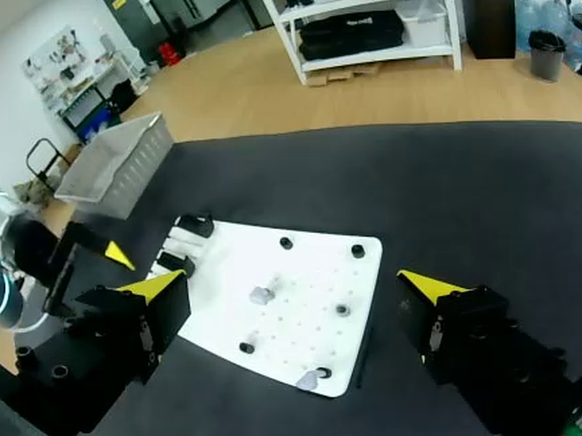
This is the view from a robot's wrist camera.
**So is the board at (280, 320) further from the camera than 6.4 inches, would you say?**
Yes.

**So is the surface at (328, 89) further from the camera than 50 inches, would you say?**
Yes.

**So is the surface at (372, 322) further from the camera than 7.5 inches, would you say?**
Yes.

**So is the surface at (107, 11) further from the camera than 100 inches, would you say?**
Yes.

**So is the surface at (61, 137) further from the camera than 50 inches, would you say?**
Yes.

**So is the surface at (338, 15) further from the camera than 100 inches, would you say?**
No.

